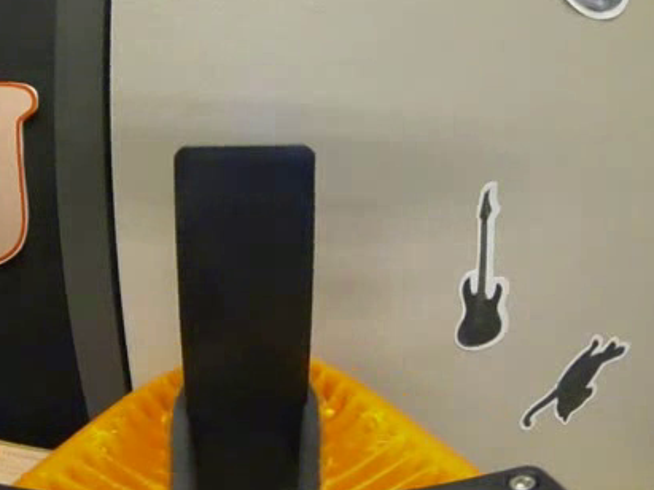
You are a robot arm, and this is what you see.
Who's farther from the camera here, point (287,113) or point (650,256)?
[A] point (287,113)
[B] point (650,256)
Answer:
B
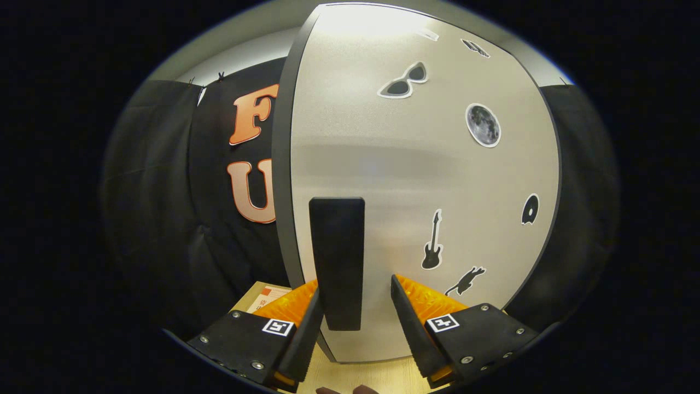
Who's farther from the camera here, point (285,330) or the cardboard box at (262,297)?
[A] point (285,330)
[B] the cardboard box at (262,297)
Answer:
B
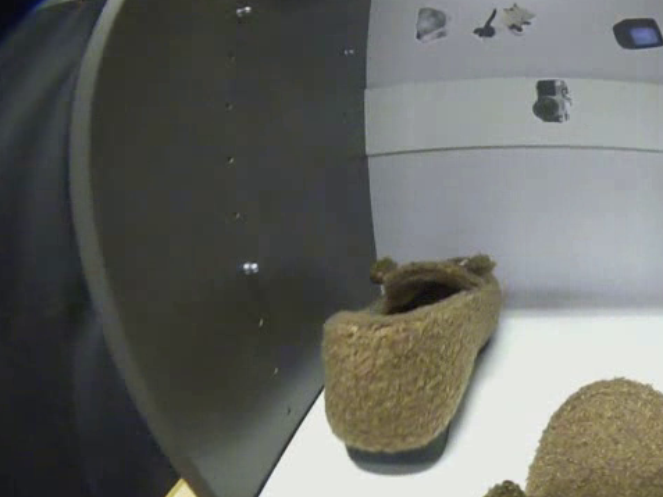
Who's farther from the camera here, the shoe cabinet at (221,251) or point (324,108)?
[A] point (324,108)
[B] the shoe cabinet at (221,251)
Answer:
A
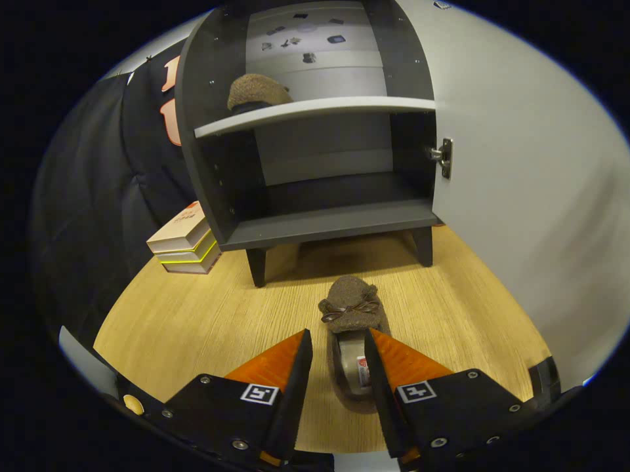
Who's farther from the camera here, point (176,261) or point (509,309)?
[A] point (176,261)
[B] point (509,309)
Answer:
A
